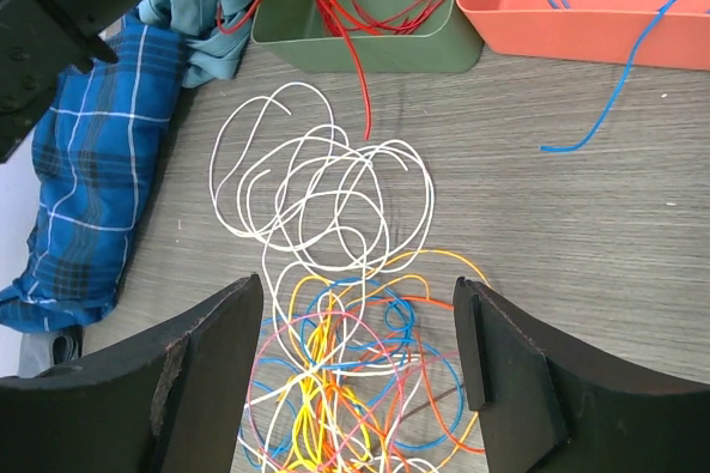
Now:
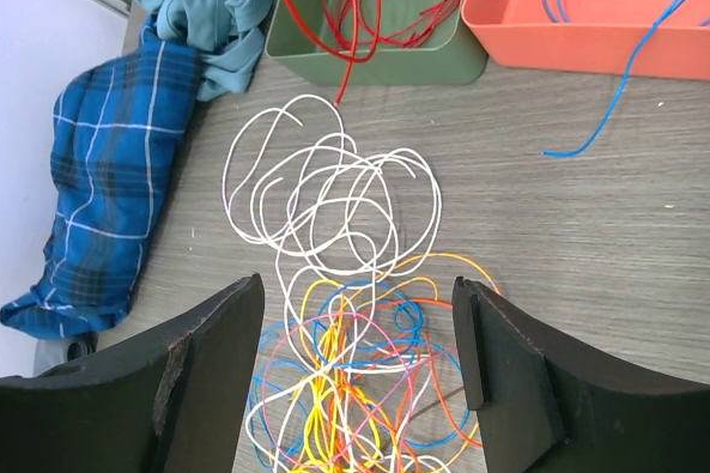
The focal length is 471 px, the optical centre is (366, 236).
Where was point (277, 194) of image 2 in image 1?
[264, 186]
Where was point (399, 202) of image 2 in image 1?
[390, 196]
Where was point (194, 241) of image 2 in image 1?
[181, 233]
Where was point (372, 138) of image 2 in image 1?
[363, 128]
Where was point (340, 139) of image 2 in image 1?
[330, 130]
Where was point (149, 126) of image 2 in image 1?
[132, 114]
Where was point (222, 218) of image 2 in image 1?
[209, 210]
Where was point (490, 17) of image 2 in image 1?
[486, 2]
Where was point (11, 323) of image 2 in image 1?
out of view
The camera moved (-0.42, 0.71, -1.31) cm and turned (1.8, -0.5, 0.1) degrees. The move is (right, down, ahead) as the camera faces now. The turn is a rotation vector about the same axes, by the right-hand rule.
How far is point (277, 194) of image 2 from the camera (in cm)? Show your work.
Match in image 1: (264, 186)
Lens distortion: small
Without the rotation = (264, 186) rotated by (-1.8, 0.5, -0.1) degrees = (269, 201)
Disparity in x = 269 - 277 = -8 px, too small to triangulate
Depth ~ 45.1 cm
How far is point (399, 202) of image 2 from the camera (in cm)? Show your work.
Match in image 1: (390, 196)
Lens distortion: small
Without the rotation = (390, 196) rotated by (-1.8, 0.5, -0.1) degrees = (394, 211)
Disparity in y = 211 - 202 = 9 px, too small to triangulate
Depth ~ 37.4 cm
